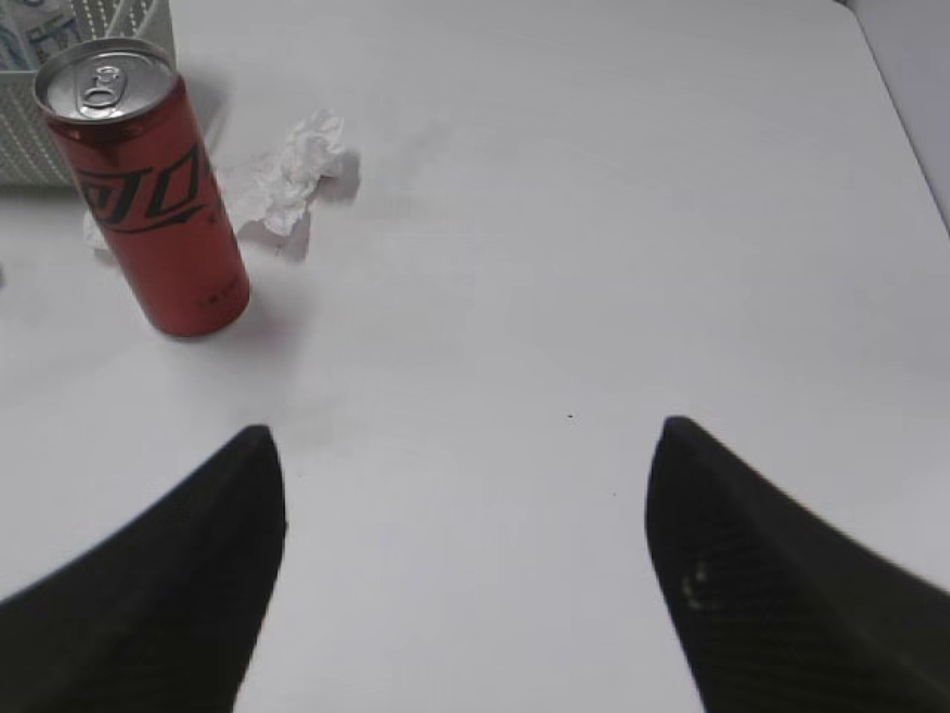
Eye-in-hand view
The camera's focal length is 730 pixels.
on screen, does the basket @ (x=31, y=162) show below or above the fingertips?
The basket @ (x=31, y=162) appears above the fingertips in the photo.
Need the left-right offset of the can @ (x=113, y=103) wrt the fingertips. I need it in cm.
For the can @ (x=113, y=103): 13.1 centimetres left.
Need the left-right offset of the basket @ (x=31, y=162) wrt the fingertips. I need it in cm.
For the basket @ (x=31, y=162): 24.1 centimetres left.
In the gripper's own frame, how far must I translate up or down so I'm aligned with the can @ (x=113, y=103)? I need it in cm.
The gripper should go 3.6 centimetres up.
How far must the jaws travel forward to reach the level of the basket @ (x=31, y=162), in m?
Roughly 0.322 metres.
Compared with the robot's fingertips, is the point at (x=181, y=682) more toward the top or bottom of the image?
The point at (x=181, y=682) is closer to the bottom edge than the robot's fingertips.
